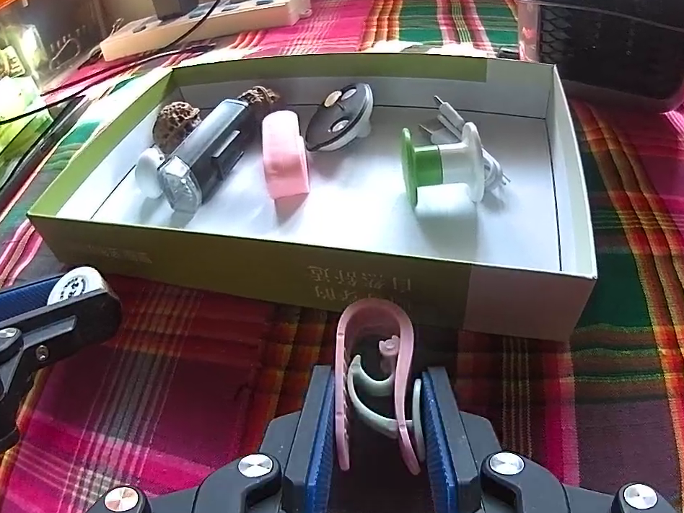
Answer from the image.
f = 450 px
**Question:** If the box at (439, 261) were slid to the pink clip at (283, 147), which way would it move in the image, down or up?
**Answer:** up

**Question:** left or right: which way does the box at (439, 261) go to reach the pink clip?
**Answer:** left

**Question:** In camera depth, does carrying the box at (439, 261) to the pink clip take it farther from the lens or closer to the lens?
**Answer:** farther

